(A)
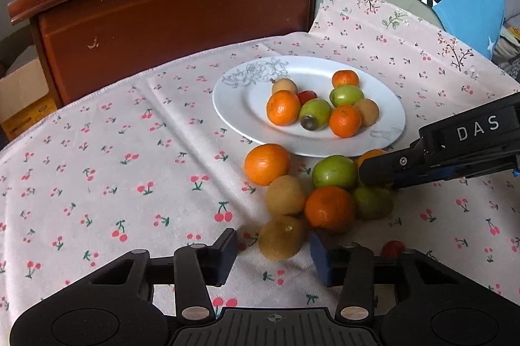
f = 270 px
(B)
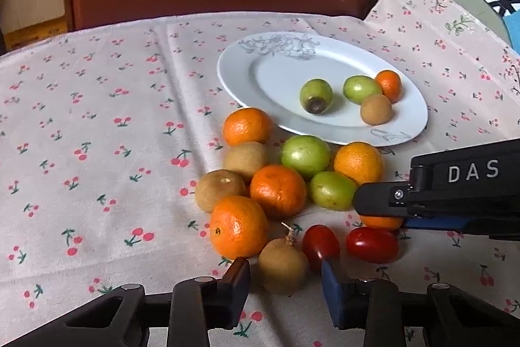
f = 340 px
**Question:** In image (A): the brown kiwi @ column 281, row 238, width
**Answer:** roughly 3.0 cm

